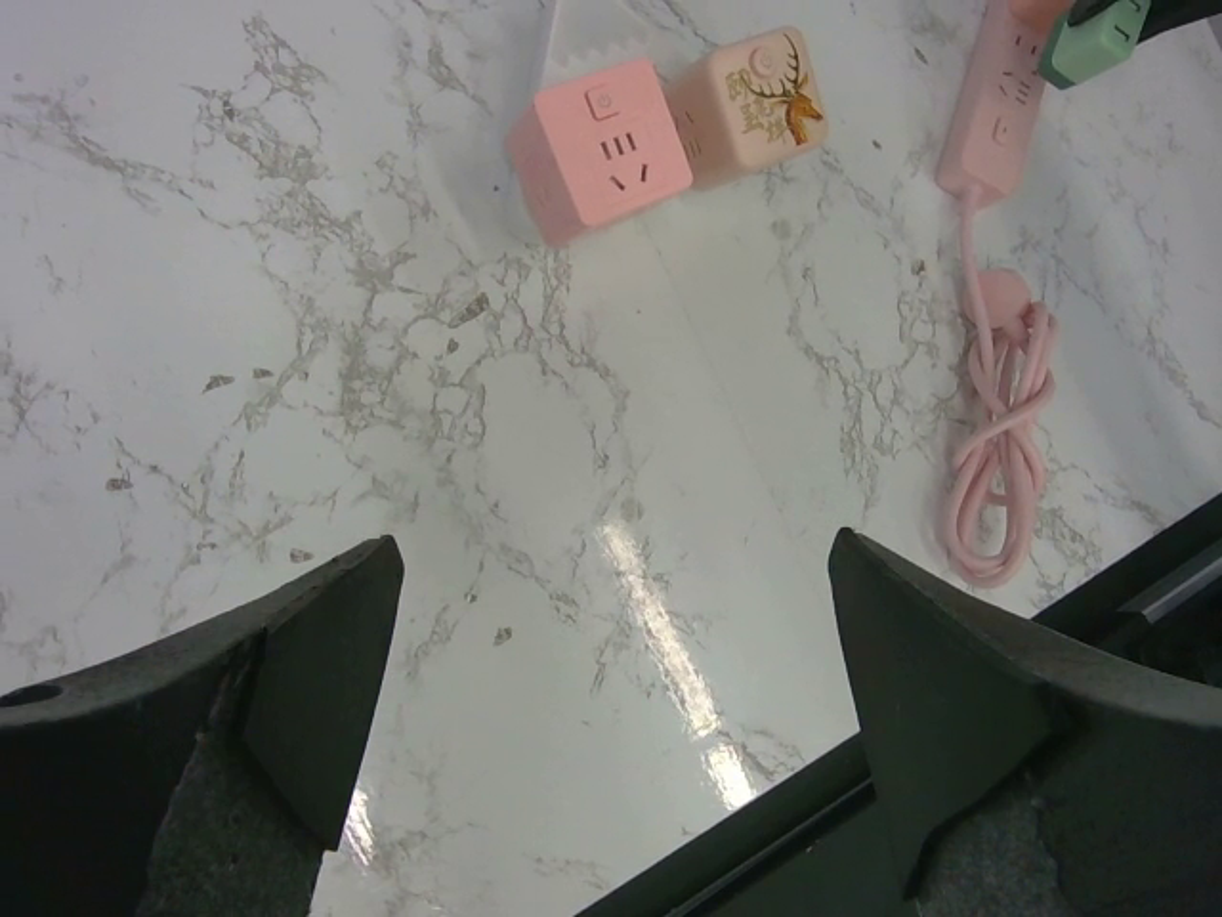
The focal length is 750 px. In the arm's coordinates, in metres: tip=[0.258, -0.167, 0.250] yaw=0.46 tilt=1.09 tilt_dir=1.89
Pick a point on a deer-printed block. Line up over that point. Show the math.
Deer-printed block: pixel (745, 106)
Where the gripper would land: (501, 586)
Offset right in the picture ≈ 0.097 m
Offset up in the picture ≈ 0.216 m
Picture right, in the arm's axes = (cos(yaw), sin(yaw)) = (cos(0.46), sin(0.46)) = (0.896, 0.444)
Picture up, in the arm's axes = (-sin(yaw), cos(yaw)) = (-0.444, 0.896)
Move = offset right × picture right + offset up × picture up = 0.097 × (0.896, 0.444) + 0.216 × (-0.444, 0.896) = (-0.009, 0.237) m
New position = tip + move = (0.258, -0.167) + (-0.009, 0.237) = (0.249, 0.070) m
Distance to move = √((-0.009)² + 0.237²) = 0.237 m
Lined up before the move (within 0.02 m)? 0.237 ≥ 0.02, so no
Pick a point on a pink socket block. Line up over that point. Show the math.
Pink socket block: pixel (596, 153)
Where the gripper would land: (501, 586)
Offset right in the picture ≈ 0.027 m
Offset up in the picture ≈ 0.180 m
Picture right, in the arm's axes = (cos(yaw), sin(yaw)) = (cos(0.46), sin(0.46)) = (0.896, 0.444)
Picture up, in the arm's axes = (-sin(yaw), cos(yaw)) = (-0.444, 0.896)
Move = offset right × picture right + offset up × picture up = 0.027 × (0.896, 0.444) + 0.180 × (-0.444, 0.896) = (-0.056, 0.173) m
New position = tip + move = (0.258, -0.167) + (-0.056, 0.173) = (0.202, 0.006) m
Distance to move = √((-0.056)² + 0.173²) = 0.182 m
Lined up before the move (within 0.02 m)? 0.182 ≥ 0.02, so no
